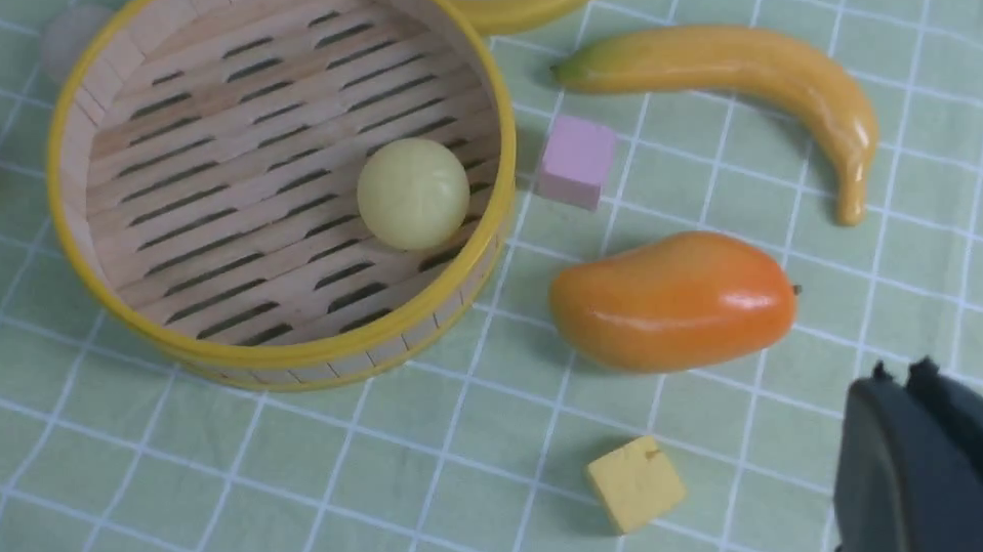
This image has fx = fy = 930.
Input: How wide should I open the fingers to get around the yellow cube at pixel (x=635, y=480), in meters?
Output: 0.037
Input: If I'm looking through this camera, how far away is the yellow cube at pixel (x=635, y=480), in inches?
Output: 17.1
